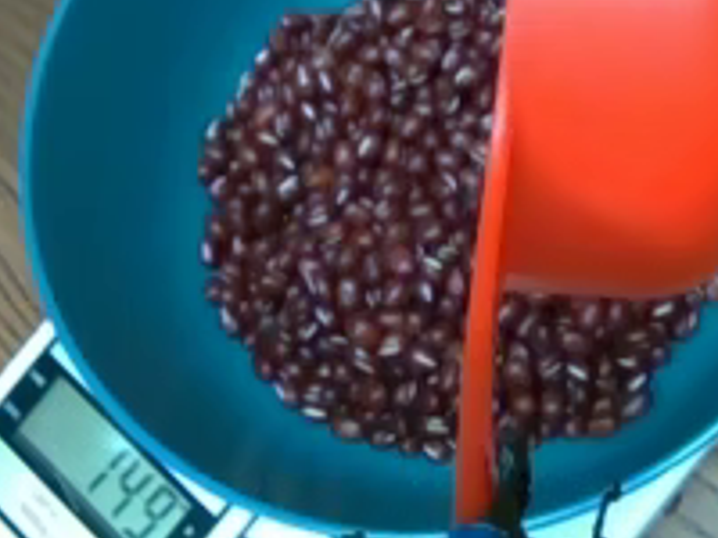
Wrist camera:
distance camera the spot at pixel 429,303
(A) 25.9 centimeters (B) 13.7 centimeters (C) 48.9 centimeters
(A)
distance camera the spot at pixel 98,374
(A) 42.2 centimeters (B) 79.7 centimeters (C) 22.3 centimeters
(C)
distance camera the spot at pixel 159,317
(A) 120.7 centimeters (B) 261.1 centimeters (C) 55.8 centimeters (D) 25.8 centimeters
(D)
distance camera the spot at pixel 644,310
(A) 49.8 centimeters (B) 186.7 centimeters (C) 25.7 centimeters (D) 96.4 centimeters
(C)
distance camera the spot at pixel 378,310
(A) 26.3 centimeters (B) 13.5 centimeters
(A)
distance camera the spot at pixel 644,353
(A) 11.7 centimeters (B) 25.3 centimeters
(B)
